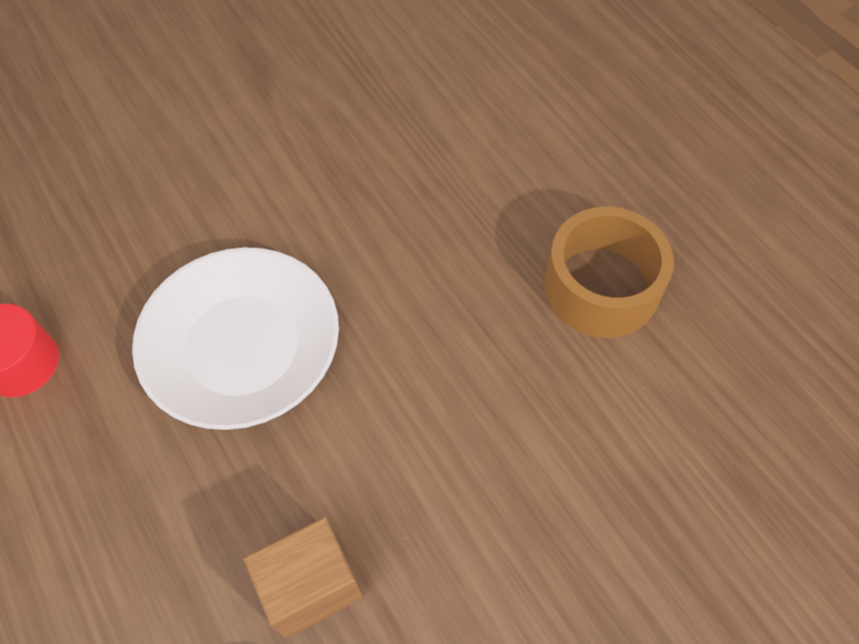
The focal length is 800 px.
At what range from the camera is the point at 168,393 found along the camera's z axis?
0.605m

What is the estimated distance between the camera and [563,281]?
0.614 metres

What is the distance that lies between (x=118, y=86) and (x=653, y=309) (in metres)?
0.545

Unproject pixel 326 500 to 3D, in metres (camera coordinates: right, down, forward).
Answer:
(-0.074, 0.129, 0.583)

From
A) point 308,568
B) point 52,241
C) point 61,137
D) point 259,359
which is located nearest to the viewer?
point 308,568

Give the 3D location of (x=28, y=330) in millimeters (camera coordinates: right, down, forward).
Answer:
(-300, 7, 602)

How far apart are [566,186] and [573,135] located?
0.060 m

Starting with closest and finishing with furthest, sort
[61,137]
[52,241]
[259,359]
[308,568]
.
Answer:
[308,568] → [259,359] → [52,241] → [61,137]

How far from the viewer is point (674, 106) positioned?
0.761m

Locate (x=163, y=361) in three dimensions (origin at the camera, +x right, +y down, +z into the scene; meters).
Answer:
(-0.206, 0.031, 0.624)

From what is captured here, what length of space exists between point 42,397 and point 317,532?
0.877 feet

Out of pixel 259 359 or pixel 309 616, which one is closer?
pixel 309 616

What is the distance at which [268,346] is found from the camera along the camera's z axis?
638mm

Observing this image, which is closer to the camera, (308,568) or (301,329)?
(308,568)

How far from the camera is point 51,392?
2.051 ft

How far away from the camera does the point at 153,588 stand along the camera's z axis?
554mm

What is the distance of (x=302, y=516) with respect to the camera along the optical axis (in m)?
0.577

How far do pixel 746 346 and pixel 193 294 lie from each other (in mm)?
446

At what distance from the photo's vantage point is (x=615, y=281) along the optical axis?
66.9 cm

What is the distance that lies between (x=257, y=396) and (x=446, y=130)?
0.309 meters

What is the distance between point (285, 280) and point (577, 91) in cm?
34.0

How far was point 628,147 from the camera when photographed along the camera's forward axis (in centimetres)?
73.8
